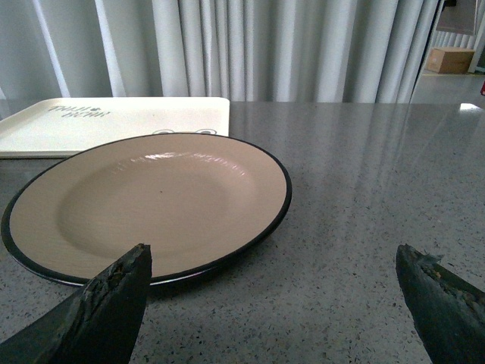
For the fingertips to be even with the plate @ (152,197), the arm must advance 0.177 metres.
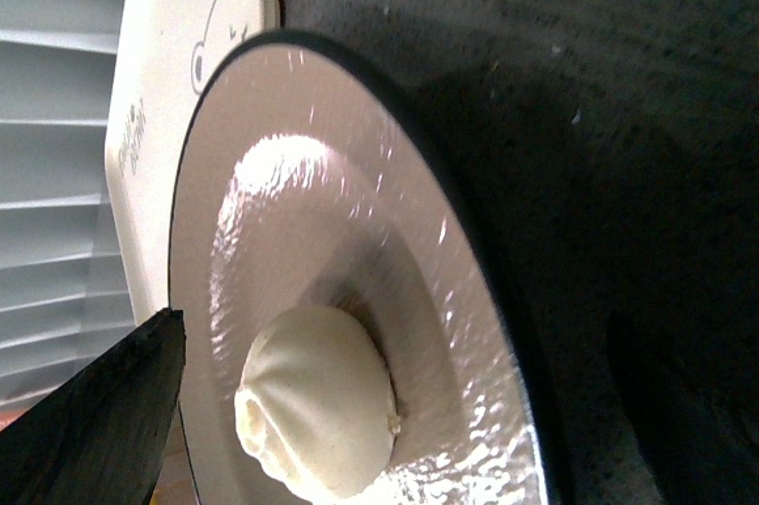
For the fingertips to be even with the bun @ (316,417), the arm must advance 0.018 metres.
